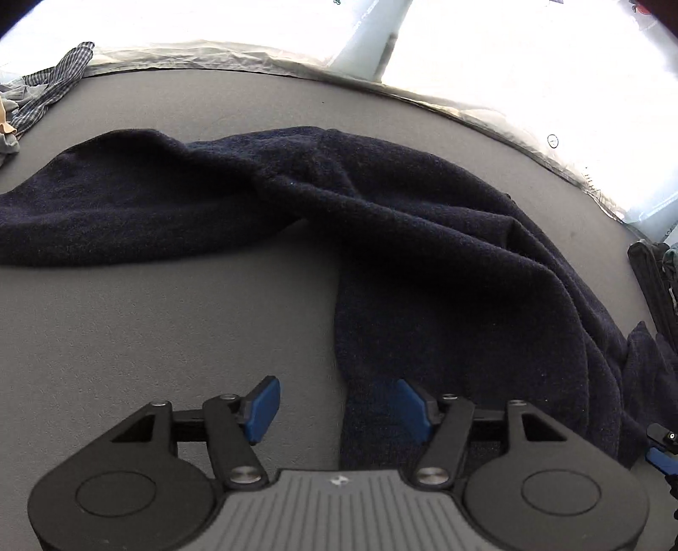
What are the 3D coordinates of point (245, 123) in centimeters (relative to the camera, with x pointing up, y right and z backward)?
(22.5, -11.3, -32.4)

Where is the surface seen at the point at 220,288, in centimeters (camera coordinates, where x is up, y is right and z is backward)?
(1.5, -8.8, -22.3)

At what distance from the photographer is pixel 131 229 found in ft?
0.696

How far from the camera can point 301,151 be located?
8.66 inches

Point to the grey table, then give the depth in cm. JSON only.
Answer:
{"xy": [148, 321], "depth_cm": 19.9}

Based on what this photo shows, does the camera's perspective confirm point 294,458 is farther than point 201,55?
No

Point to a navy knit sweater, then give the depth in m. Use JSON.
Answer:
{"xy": [424, 238], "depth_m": 0.188}

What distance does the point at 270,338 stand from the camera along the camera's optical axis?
8.48 inches

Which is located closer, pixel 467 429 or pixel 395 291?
pixel 467 429

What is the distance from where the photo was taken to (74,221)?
196mm

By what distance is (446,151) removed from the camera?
0.397 meters

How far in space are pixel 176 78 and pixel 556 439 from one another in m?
0.595

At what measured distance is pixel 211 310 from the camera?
0.704ft

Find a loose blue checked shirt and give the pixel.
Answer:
[50, 79]

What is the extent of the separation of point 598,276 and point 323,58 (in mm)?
552

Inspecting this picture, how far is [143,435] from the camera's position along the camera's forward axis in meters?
0.078

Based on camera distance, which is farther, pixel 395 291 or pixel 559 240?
pixel 559 240

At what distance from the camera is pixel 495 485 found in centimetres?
5.3

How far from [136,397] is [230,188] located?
177 millimetres

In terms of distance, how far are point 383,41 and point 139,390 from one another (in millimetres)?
496
